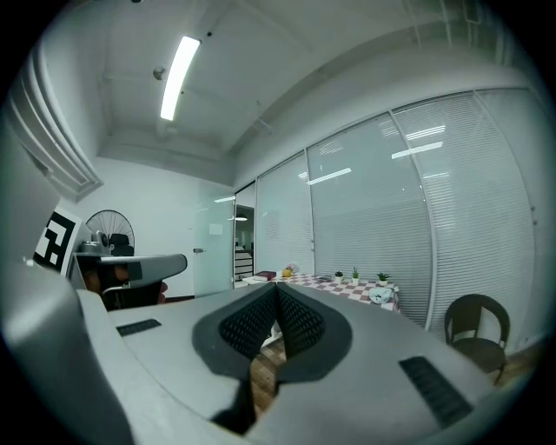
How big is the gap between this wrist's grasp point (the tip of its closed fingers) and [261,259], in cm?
196.8

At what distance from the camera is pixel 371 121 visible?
100.5cm

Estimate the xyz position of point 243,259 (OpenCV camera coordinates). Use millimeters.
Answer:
(-813, 936, 2946)

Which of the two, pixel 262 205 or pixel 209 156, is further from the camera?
pixel 209 156

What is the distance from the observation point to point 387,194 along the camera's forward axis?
0.913 metres

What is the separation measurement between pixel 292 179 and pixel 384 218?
1200 mm

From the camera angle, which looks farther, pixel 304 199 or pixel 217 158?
pixel 217 158

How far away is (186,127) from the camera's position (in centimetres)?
210.5

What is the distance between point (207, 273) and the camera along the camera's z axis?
2.206 meters

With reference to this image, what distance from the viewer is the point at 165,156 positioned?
2.089 meters

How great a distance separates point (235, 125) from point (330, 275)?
298.7cm

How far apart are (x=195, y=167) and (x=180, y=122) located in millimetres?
1029

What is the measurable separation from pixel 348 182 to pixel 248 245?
2493 mm

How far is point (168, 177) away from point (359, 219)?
10.477 feet

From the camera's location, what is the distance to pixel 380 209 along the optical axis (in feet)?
3.113

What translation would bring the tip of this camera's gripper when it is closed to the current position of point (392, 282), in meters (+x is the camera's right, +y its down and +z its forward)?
(0.904, 0.441, 0.679)

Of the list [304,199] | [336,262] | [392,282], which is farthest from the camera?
[304,199]

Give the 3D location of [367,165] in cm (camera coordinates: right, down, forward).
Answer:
(84.3, -50.8, 104.9)

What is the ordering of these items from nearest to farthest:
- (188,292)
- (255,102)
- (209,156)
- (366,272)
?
(366,272) < (255,102) < (188,292) < (209,156)

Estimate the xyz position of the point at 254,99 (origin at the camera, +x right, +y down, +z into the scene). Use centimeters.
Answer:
(-38.8, -198.3, 170.7)

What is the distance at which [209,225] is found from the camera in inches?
96.10

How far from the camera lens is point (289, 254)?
63.17 inches

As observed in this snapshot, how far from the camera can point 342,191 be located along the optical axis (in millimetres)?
1220

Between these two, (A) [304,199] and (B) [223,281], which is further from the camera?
(B) [223,281]

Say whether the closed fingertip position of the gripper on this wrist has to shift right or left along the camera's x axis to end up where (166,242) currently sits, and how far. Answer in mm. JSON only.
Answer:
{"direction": "left", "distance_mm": 1985}

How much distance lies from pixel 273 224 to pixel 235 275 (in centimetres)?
168.2

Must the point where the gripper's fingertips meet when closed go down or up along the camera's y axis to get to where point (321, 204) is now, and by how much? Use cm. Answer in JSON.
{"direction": "up", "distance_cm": 21.4}
